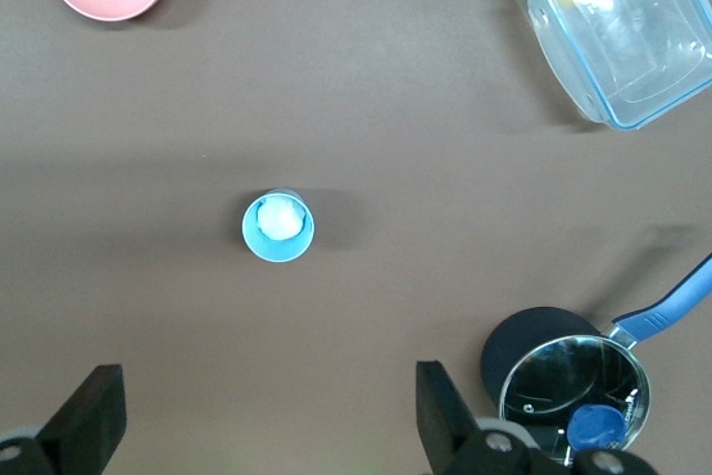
**How far in front of the tool tip does the cup at (x=277, y=250) sit along the approach axis, ignoring sideways offset?**
40.3 centimeters

